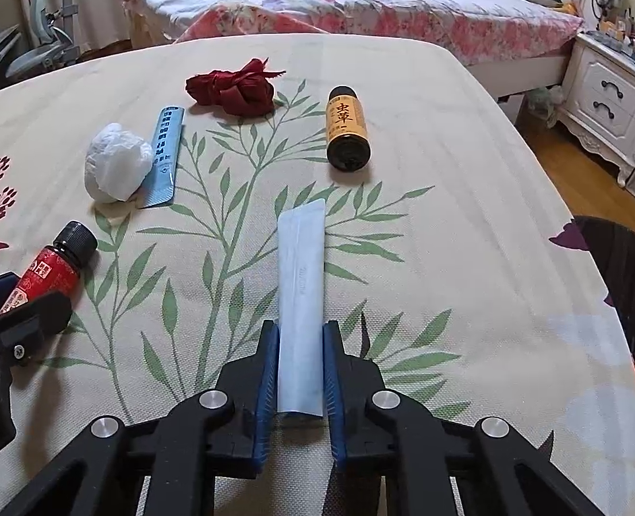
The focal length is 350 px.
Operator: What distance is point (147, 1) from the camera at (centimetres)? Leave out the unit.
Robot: 82.2
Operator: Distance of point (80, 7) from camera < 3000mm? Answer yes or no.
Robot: Yes
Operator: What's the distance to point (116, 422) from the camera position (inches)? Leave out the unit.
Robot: 2.5
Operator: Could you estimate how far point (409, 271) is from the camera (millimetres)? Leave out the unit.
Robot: 148
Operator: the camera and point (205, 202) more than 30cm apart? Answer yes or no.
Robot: No
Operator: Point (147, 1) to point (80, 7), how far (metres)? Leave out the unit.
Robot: 1.730
